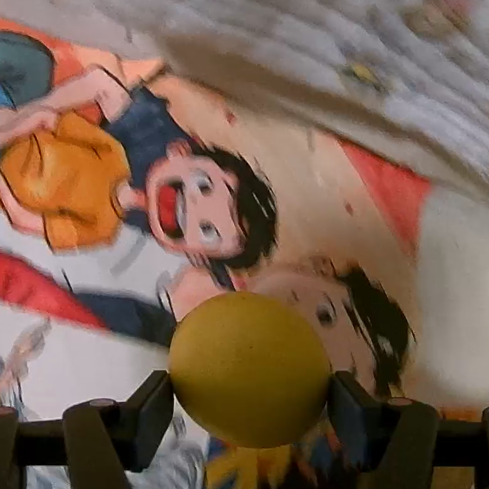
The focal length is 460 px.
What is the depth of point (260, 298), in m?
0.15
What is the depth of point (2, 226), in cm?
19.5
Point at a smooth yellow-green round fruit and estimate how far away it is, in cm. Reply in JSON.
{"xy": [247, 365], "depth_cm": 14.1}
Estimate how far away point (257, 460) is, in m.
0.22
